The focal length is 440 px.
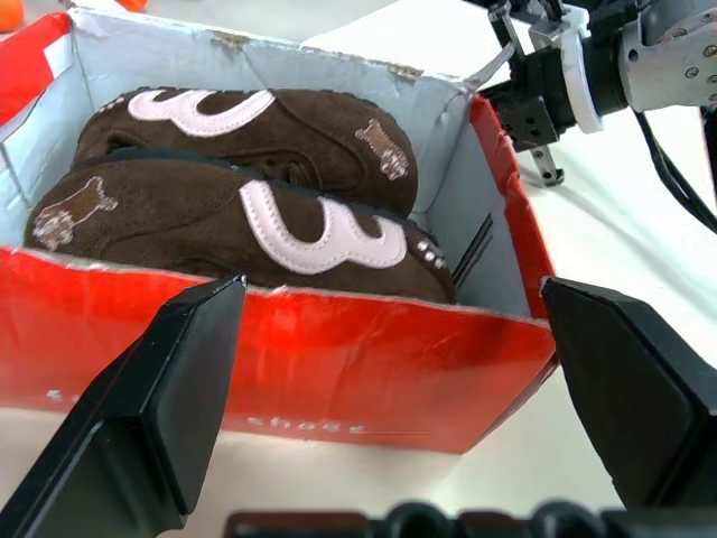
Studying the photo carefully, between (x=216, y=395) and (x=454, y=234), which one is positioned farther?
(x=454, y=234)

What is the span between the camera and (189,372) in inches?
2.76

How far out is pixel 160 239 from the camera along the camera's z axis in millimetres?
149

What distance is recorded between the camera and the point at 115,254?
0.147 m

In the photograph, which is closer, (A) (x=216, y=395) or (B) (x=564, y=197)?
(A) (x=216, y=395)

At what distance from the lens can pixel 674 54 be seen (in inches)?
8.65

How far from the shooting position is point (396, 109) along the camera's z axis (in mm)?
218

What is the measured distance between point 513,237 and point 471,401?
0.062 metres

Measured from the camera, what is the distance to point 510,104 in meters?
0.263

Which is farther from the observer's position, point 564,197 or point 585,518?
point 564,197

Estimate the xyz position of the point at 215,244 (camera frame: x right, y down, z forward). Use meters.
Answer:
(-0.049, -0.009, 0.151)

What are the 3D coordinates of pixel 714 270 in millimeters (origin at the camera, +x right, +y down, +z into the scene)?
(227, 0, 277)

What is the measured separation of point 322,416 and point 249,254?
0.060 metres

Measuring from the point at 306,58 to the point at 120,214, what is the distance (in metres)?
0.111

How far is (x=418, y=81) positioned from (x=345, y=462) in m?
0.171

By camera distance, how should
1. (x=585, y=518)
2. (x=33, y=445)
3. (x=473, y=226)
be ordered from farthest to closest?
(x=473, y=226) → (x=33, y=445) → (x=585, y=518)

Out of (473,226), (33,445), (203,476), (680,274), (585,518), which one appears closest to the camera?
(585,518)

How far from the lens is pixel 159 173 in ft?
0.503

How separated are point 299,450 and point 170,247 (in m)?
0.083

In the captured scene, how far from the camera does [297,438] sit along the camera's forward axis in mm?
158

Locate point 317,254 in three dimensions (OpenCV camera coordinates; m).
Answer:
(-0.014, -0.005, 0.154)

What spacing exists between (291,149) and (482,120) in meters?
0.090

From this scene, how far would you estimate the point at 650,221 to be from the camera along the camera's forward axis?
0.984 feet
